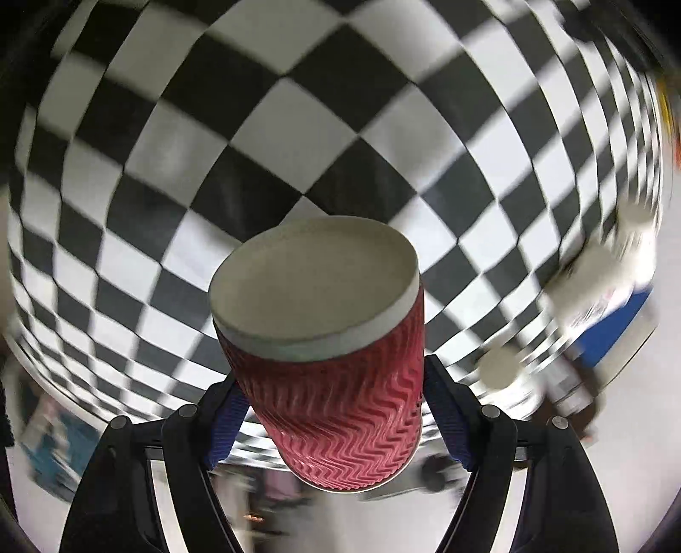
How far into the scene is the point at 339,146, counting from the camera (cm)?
11.2
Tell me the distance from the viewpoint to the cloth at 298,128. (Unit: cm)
10.4
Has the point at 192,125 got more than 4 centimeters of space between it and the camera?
Yes.
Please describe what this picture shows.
A black gripper holds a cup-shaped object with a textured side above a checkered surface, with several blurry items around the edges.
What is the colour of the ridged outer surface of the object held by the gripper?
The ridged outer surface is red.
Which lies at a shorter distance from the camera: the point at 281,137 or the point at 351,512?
point at 281,137
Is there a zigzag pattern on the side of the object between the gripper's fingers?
Yes, there is.
